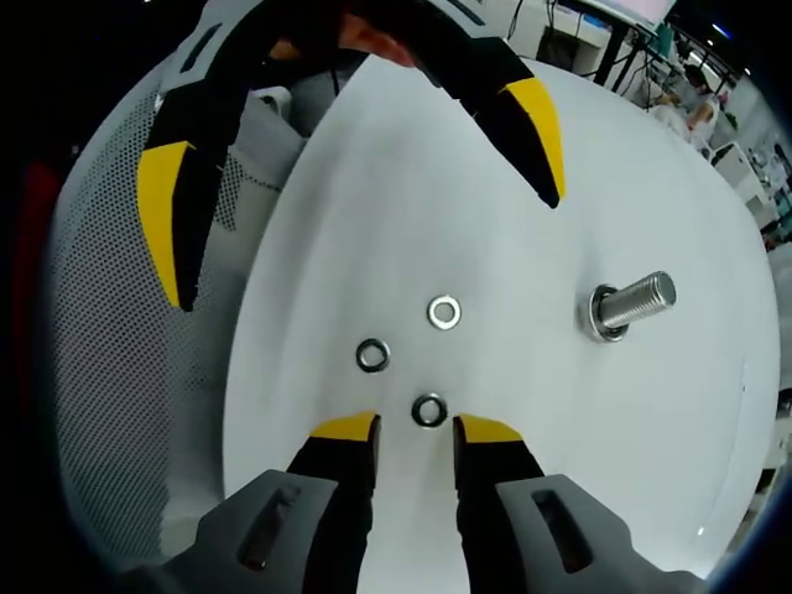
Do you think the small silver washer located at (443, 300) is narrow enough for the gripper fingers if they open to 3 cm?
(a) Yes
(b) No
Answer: (a)
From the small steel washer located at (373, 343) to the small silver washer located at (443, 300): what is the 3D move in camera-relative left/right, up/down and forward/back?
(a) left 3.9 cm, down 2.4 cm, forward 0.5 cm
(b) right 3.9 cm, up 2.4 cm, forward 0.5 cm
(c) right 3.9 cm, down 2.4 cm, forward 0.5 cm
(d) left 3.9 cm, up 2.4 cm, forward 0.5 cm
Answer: (b)
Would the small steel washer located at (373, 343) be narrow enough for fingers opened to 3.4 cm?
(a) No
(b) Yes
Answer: (b)
